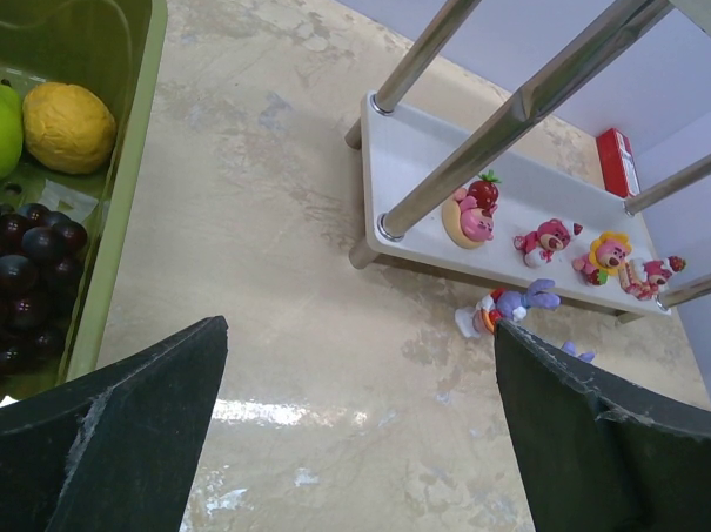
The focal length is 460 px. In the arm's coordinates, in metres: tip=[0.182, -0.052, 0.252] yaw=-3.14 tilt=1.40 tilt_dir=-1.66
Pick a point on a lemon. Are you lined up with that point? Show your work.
Lemon: at (68, 126)
Where the gripper would land if lowered straight down: (198, 437)
Offset right in the image ~ -0.135 m
Offset up in the image ~ 0.173 m
Image right, in the arm's axes = (cos(yaw), sin(yaw)) = (cos(-3.14), sin(-3.14)) = (-1.000, -0.002)
Image up, in the arm's axes = (-sin(yaw), cos(yaw)) = (0.002, -1.000)
Move = offset right * image right + offset up * image up = -0.135 * (-1.000, -0.002) + 0.173 * (0.002, -1.000) = (0.135, -0.173) m
Goal = tip + move = (0.182, -0.052) + (0.135, -0.173) = (0.317, -0.225) m
Length of the move = sqrt(0.135**2 + (-0.173)**2) = 0.219 m
Lined up (within 0.02 m)? 0.219 >= 0.02, so no
